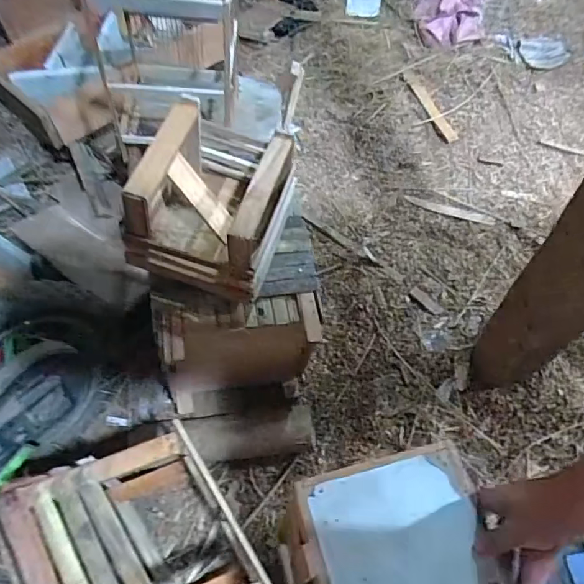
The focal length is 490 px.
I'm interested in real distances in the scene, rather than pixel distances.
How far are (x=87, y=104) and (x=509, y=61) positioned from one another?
1119 millimetres

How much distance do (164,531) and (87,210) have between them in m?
0.68

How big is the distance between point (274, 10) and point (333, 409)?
1231 mm

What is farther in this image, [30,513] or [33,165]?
[33,165]

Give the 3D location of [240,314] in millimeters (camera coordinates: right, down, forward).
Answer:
(-78, 34, 745)

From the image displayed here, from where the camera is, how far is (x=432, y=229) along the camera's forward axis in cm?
112.1

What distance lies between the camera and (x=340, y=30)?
1.50 m

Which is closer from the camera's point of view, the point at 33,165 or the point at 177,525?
the point at 177,525

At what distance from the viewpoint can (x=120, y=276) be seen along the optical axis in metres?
1.03

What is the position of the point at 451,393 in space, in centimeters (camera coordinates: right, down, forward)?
(29.5, 18.8, 90.8)

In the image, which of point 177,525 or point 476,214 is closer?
point 177,525

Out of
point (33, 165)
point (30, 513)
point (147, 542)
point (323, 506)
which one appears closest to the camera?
point (323, 506)

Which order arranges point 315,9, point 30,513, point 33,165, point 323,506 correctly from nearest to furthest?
point 323,506, point 30,513, point 33,165, point 315,9

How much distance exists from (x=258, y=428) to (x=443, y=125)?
92.6 centimetres

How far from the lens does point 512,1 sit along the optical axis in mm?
1502

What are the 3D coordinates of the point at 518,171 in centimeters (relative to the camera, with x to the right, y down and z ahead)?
(55.5, -29.6, 120.1)

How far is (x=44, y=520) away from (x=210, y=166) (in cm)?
55.8

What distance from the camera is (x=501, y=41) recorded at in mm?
1415

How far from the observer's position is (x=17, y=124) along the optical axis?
134.0 cm

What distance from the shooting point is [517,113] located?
1.29 metres

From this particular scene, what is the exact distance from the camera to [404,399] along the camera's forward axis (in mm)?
922

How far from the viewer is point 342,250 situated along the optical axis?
1.11 metres

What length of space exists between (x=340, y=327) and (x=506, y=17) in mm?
1138
